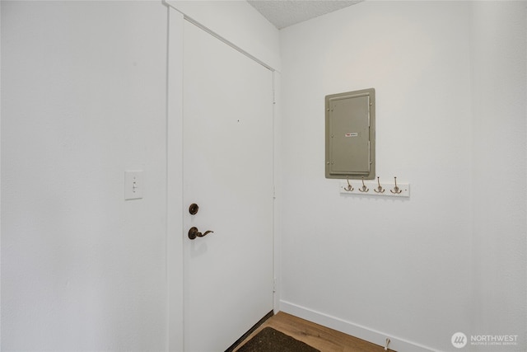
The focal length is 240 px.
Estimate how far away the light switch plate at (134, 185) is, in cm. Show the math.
Opposite edges: (133, 170), (133, 199)
Physical span ≈ 13.4 cm
Apparent span = 199 - 170 = 29 px
Depth = focal length · physical span / apparent span = 240 · 13.4 / 29 = 110.9 cm
